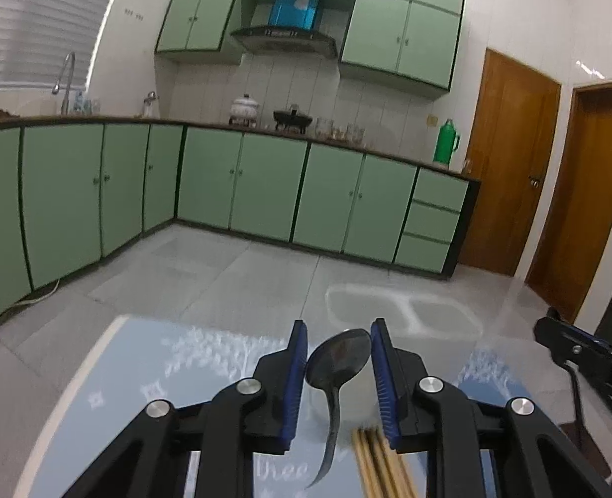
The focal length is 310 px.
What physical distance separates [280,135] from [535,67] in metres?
2.423

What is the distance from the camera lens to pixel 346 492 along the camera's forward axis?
0.196m

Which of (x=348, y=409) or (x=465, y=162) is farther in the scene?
(x=465, y=162)

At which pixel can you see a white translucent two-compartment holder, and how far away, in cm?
(402, 318), 26.0 cm

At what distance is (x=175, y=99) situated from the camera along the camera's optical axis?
2438 millimetres

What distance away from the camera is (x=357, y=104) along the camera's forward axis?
2.269 meters

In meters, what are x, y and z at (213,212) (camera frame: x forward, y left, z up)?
(2.175, 0.688, 0.267)

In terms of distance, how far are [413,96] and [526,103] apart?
110.2cm

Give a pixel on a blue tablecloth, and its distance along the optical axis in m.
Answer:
(149, 388), 0.263 m

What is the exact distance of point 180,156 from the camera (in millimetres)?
2063

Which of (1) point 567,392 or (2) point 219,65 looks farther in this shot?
(2) point 219,65

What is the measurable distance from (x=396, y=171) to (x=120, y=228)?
174.6 centimetres

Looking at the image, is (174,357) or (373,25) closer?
(174,357)

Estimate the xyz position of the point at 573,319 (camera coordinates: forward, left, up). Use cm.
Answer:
(160.4, -200.7, -54.7)

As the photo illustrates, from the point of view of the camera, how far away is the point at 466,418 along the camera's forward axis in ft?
0.201

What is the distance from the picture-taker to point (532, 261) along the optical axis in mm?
2309

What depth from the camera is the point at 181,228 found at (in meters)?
2.173

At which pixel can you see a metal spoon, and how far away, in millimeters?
(338,358), 113 millimeters

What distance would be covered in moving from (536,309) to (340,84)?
2.402 metres

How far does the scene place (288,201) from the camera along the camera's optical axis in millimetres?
2063
